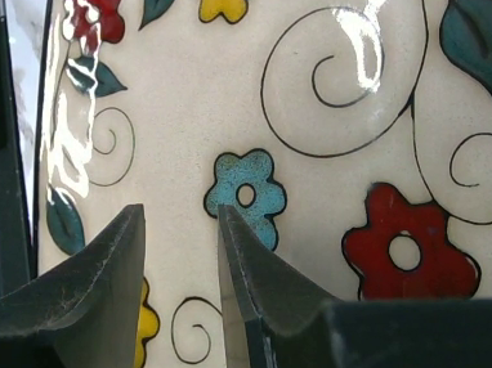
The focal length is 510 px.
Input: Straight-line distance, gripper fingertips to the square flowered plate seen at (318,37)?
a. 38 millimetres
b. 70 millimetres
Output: b.
